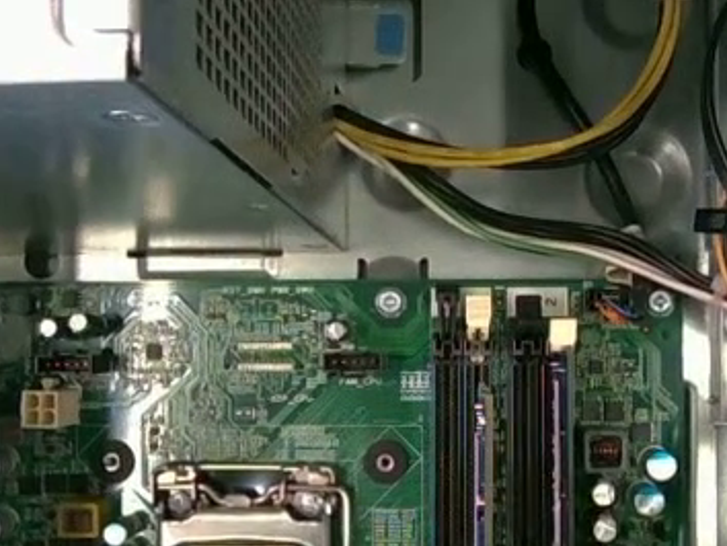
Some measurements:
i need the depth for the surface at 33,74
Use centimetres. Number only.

8.5

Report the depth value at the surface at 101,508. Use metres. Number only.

0.220

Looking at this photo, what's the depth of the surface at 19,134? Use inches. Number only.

4.2

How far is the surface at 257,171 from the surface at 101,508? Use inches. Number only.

5.0

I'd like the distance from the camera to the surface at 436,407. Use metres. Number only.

0.213

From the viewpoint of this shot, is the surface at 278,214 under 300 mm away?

yes

